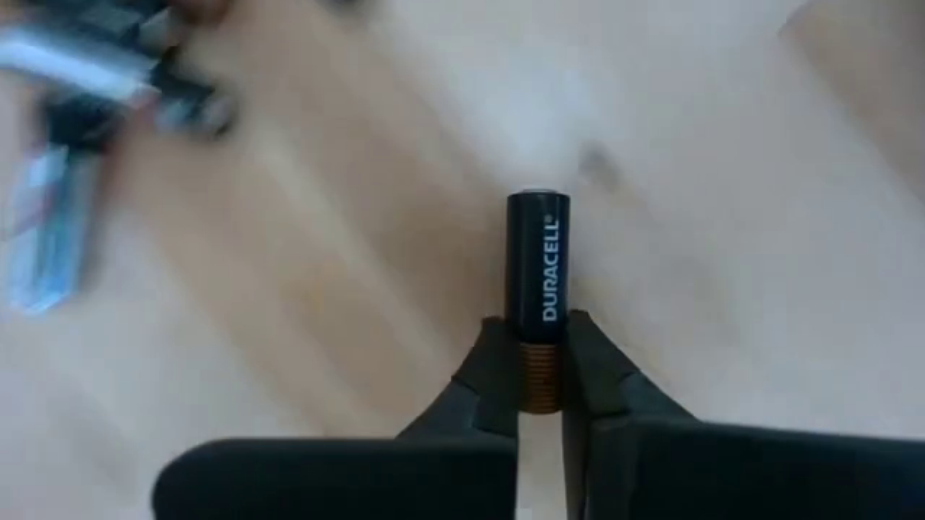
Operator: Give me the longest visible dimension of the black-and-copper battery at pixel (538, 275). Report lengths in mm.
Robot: I'd put the black-and-copper battery at pixel (538, 275) at 44 mm.
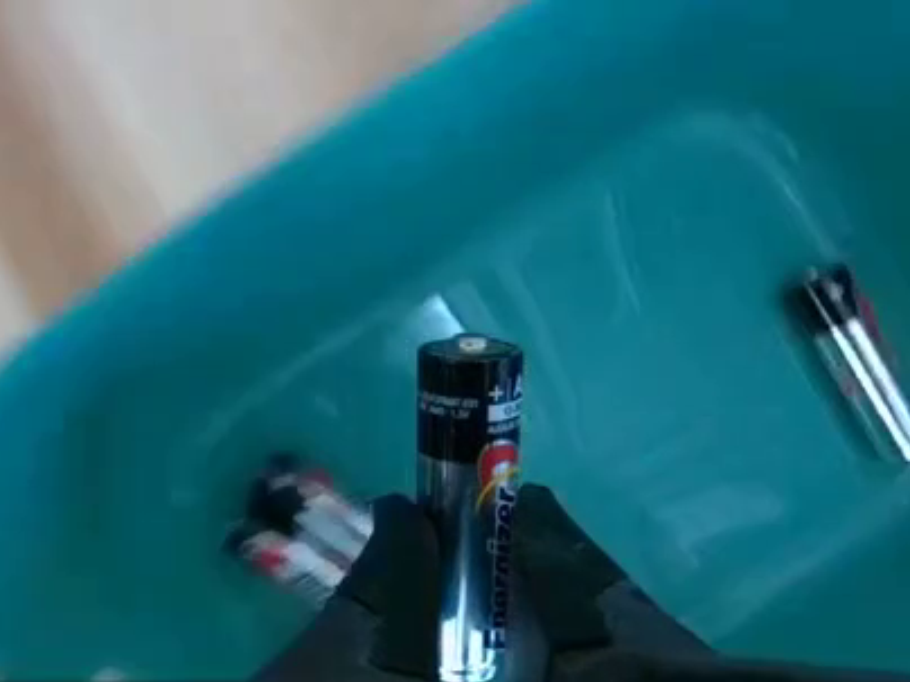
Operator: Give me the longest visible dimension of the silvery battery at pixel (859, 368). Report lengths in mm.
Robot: I'd put the silvery battery at pixel (859, 368) at 52 mm.
